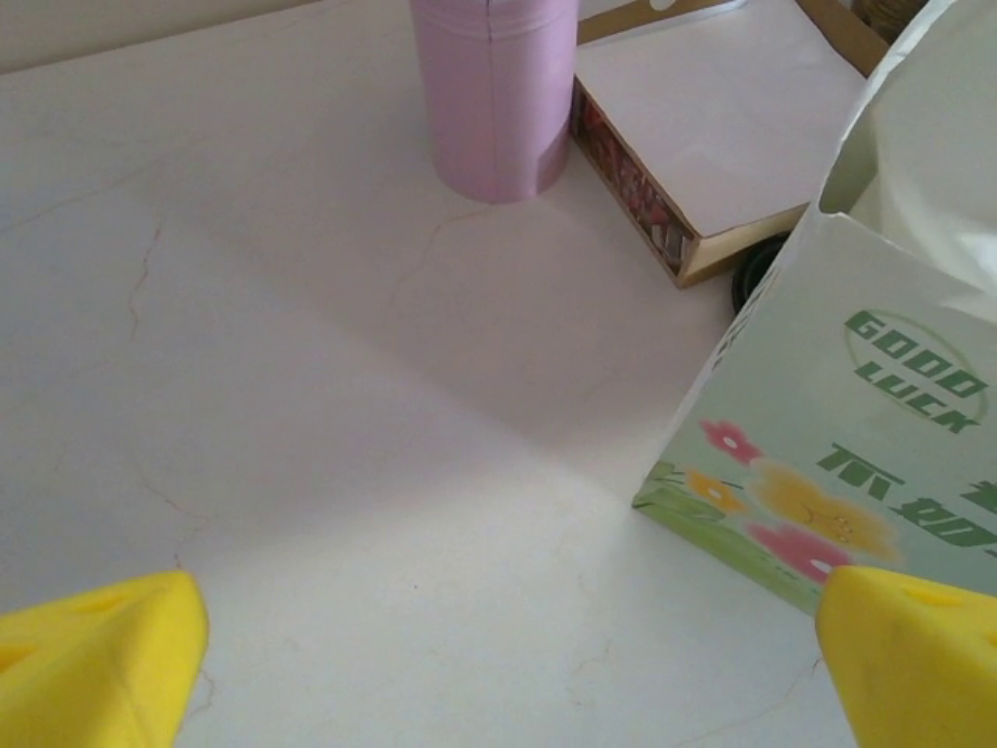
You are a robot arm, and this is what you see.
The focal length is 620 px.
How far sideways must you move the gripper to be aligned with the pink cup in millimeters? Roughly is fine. 6mm to the left.
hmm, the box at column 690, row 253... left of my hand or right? Right.
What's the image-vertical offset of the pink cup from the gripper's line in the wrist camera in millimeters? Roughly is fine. 83mm up.
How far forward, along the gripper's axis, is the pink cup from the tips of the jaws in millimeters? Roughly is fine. 322mm.
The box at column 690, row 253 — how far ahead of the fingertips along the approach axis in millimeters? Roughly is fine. 312mm.
